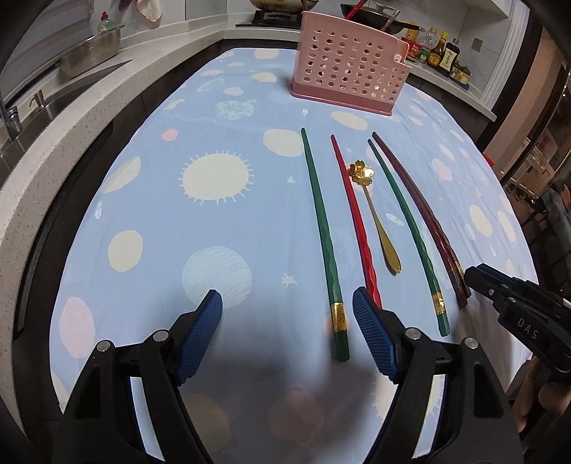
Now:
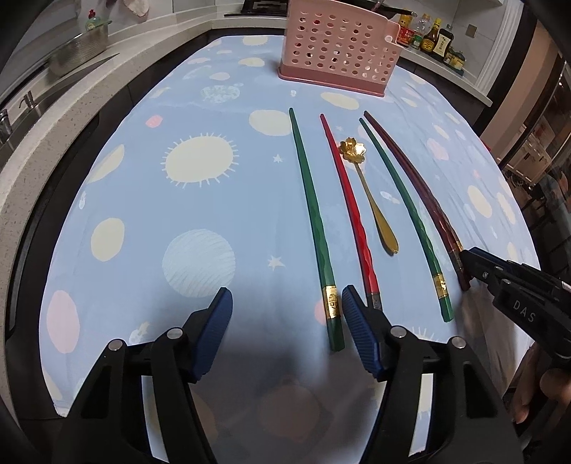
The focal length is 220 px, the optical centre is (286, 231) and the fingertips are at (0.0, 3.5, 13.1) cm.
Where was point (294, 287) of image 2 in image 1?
[305, 303]
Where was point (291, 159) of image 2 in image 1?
[303, 181]
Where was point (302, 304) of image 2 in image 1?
[312, 319]
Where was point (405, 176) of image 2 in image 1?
[410, 198]
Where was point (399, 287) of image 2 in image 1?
[400, 304]
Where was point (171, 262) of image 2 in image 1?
[190, 277]
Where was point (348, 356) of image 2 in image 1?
[350, 367]
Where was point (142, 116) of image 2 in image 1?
[157, 129]
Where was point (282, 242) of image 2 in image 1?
[295, 261]
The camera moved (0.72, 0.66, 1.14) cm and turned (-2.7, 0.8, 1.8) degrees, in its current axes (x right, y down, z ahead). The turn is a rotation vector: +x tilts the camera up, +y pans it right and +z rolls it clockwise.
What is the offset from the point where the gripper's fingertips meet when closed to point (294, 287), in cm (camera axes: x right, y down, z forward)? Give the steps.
In image 1: (305, 303)
Lens distortion: small
With the camera's turn undone = (305, 303) rotated by (2.7, -0.8, -1.8) degrees = (304, 291)
Parallax in x = 304 - 294 = 10 px
Pixels from centre = 304 - 286 = 18 px
Depth = (focal length * move right - pixels from centre * move ahead) / parallax = (220 * 0.72 - 18 * 1.14) / 10 = (158.4 - 20.52) / 10 = 137.88 / 10 = 13.8 cm
Right of the camera = (x - centre x) * depth / focal length = (294 - 286) * 13.8 / 220 = 0.5 cm
Down from the camera = (y - centre y) * depth / focal length = (287 - 231) * 13.8 / 220 = 3.5 cm
Offset = (right, down, depth) - fingertips = (0.5, 3.5, 13.8) - (0.0, 3.5, 13.1) = (0.5, 0.0, 0.7) cm
Is that point where the fingertips would close? maybe
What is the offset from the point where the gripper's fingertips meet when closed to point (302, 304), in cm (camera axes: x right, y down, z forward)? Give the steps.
In image 1: (312, 319)
Lens distortion: small
With the camera's turn undone = (312, 319) rotated by (2.7, -0.8, -1.8) degrees = (311, 306)
Parallax in x = 311 - 302 = 9 px, too small to triangulate
Depth: about 12.4 cm
Right of the camera: about 1.0 cm
Down from the camera: about 4.3 cm
Offset = (right, down, depth) - fingertips = (1.0, 4.3, 12.4) - (0.0, 3.5, 13.1) = (1.0, 0.8, -0.7) cm
Is that point where the fingertips would close? yes
